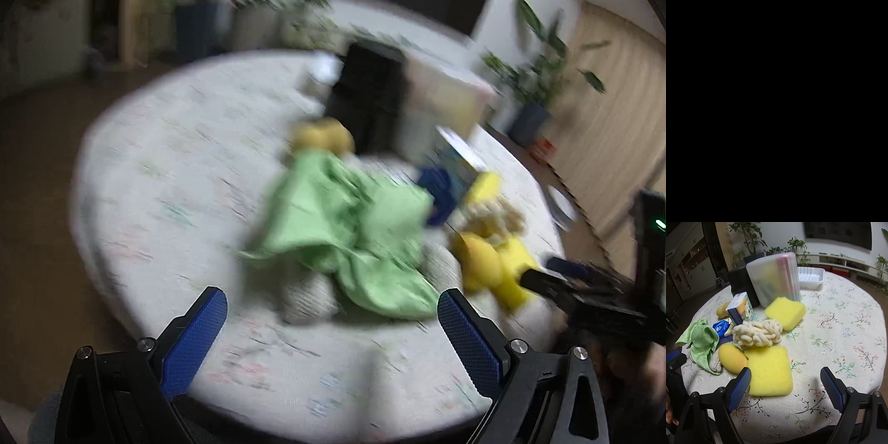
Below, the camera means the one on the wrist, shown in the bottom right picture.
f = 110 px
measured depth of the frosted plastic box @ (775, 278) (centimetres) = 19
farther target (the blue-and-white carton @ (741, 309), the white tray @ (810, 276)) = white tray
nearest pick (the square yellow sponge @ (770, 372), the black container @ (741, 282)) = square yellow sponge
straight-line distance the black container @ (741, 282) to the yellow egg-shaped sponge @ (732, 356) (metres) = 0.19
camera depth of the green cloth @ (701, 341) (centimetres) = 16
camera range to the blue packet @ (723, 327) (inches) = 8
